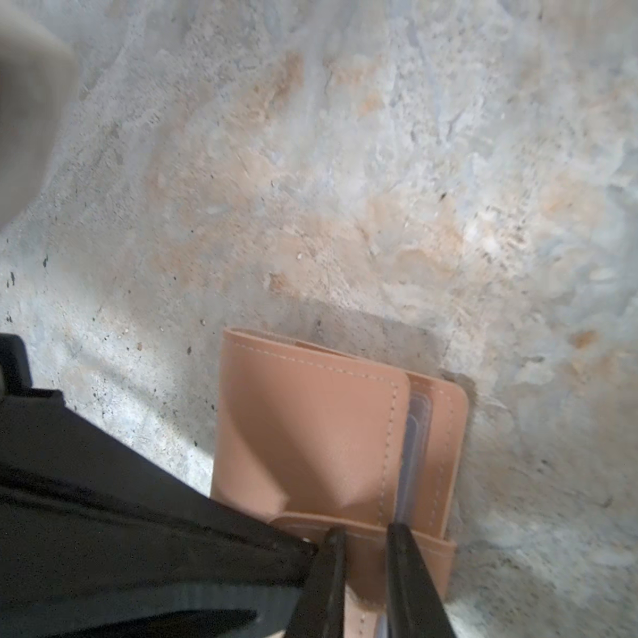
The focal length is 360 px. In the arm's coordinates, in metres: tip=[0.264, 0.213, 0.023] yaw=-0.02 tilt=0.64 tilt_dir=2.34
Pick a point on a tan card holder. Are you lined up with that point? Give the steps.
Tan card holder: pixel (316, 430)
Going straight down, the gripper lands at: (390, 521)
Error right in the image ≈ -0.027 m
Error up in the image ≈ 0.021 m
Image right, in the arm's axes = (cos(yaw), sin(yaw)) = (cos(-0.02), sin(-0.02)) = (1.000, -0.020)
Image up, in the arm's axes = (-sin(yaw), cos(yaw)) = (0.020, 1.000)
Move = error right × image right + error up × image up = -0.027 × (1.000, -0.020) + 0.021 × (0.020, 1.000) = (-0.027, 0.022) m
Goal = tip + move = (0.264, 0.213) + (-0.027, 0.022) = (0.237, 0.235) m
Length of the move = √((-0.027)² + 0.022²) = 0.035 m
Lined up (within 0.02 m)? 0.035 ≥ 0.02, so no
